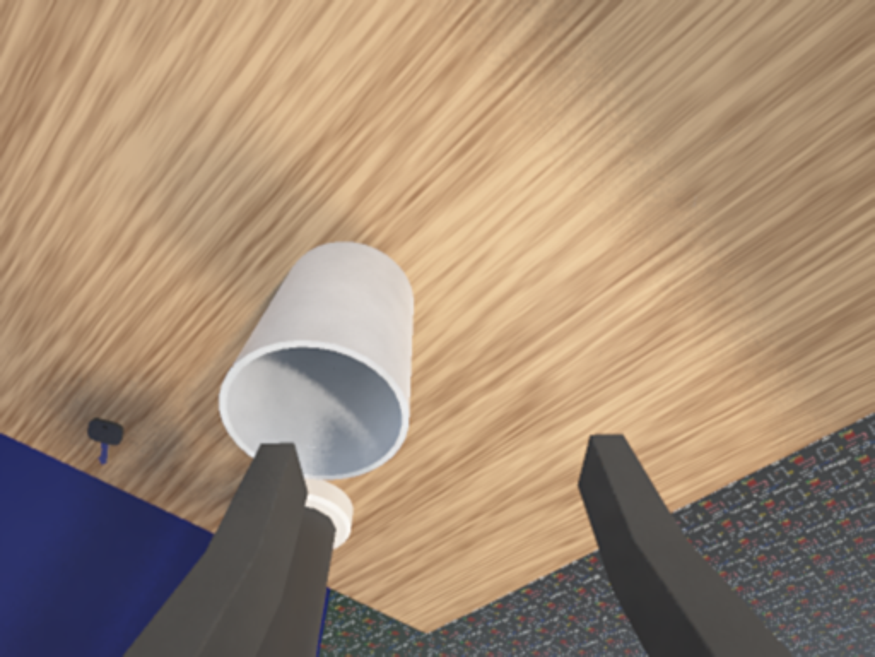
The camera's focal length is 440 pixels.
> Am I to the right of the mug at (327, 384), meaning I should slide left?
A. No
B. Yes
B
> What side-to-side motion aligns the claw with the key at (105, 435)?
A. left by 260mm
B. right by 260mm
A
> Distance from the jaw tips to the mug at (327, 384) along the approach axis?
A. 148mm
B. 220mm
A
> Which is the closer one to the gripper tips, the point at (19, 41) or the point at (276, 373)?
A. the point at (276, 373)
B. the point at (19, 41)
A
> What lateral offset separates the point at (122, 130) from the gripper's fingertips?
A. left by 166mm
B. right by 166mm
A
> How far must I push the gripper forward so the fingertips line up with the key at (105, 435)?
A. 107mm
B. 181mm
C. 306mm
B
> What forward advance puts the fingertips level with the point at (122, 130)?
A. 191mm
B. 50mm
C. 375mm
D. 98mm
A
